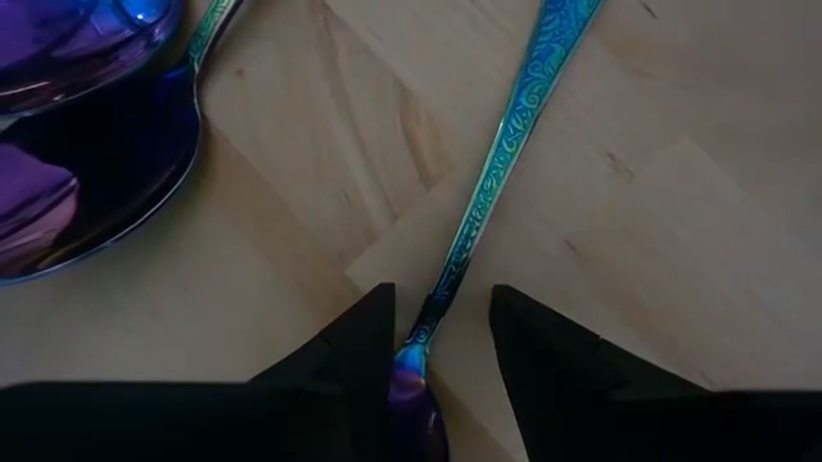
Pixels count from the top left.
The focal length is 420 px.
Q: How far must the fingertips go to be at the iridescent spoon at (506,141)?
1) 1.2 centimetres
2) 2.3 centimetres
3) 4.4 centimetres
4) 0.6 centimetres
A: 3
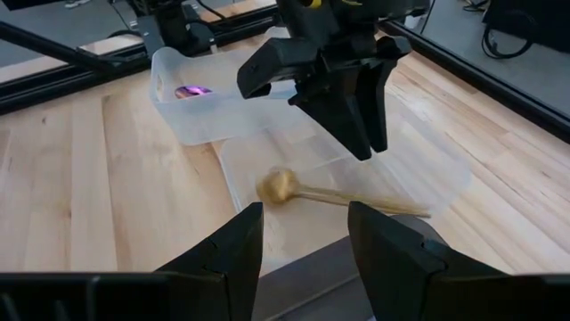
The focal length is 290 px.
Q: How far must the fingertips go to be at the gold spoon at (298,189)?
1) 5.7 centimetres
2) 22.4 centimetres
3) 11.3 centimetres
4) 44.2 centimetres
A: 2
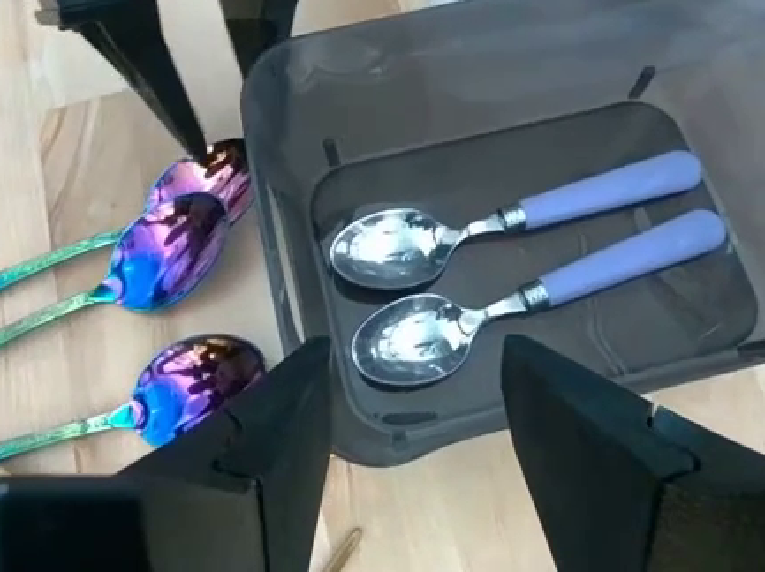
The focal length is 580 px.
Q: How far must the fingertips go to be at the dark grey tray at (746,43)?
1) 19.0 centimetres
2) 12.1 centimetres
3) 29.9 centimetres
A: 1
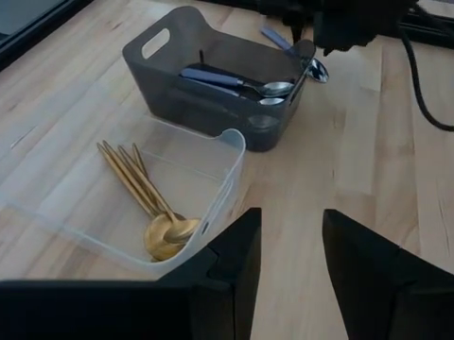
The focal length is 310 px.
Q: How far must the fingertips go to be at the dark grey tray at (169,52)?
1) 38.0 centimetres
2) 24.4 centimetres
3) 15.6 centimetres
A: 1
